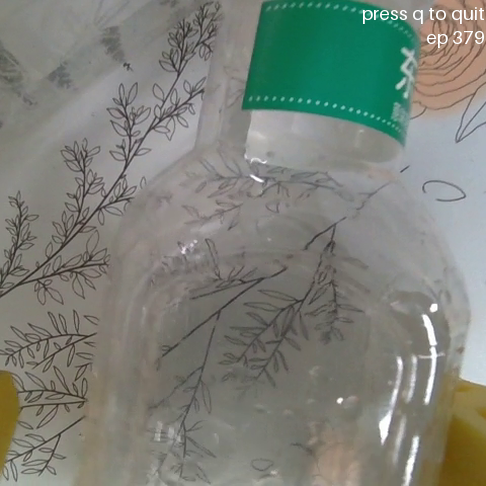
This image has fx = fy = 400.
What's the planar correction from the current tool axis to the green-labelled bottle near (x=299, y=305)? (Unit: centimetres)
Right 2.8 cm, up 0.9 cm
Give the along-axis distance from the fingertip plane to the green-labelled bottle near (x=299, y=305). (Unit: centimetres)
Approx. 2.1 cm
